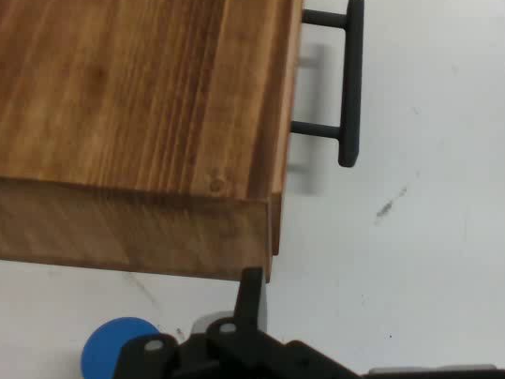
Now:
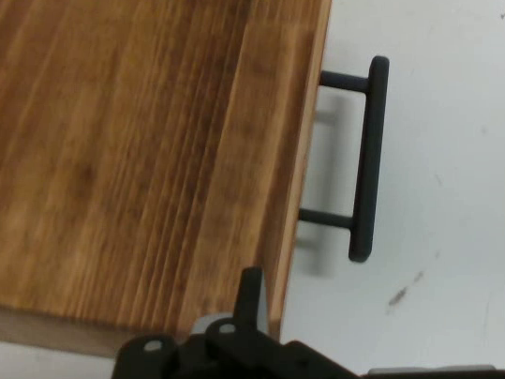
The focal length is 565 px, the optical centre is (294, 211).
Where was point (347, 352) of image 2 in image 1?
[341, 256]
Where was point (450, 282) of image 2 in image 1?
[431, 195]
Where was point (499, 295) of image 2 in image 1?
[477, 204]
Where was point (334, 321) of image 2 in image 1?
[328, 231]
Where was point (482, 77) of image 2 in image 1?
[447, 25]
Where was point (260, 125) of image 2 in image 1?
[253, 32]
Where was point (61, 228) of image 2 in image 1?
[78, 117]
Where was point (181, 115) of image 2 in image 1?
[181, 27]
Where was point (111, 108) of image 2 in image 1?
[117, 23]
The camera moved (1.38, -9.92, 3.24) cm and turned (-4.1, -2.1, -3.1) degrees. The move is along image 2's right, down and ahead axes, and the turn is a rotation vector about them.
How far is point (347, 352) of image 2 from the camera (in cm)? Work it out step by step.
In image 1: (341, 256)
Lens distortion: small
With the camera's turn undone = (341, 256) rotated by (4.1, 2.1, 3.1) degrees = (360, 219)
Parallax in y = 219 − 352 = -133 px
Pixels from centre = 219 − 211 = 8 px
Depth = (focal length × move down − pixels from centre × move ahead) / parallax = (565 × (-9.92) − 8 × 3.24) / (-133) = (-5604.8 − 25.92) / (-133) = -5630.72 / (-133) = 42.3 cm
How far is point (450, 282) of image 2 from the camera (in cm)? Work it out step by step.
In image 1: (431, 195)
Lens distortion: small
With the camera's turn undone = (431, 195) rotated by (4.1, 2.1, 3.1) degrees = (456, 162)
Parallax in y = 162 − 282 = -120 px
Pixels from centre = 162 − 211 = -49 px
Depth = (focal length × move down − pixels from centre × move ahead) / parallax = (565 × (-9.92) − (-49) × 3.24) / (-120) = (-5604.8 − (-158.76)) / (-120) = -5446.04 / (-120) = 45.4 cm
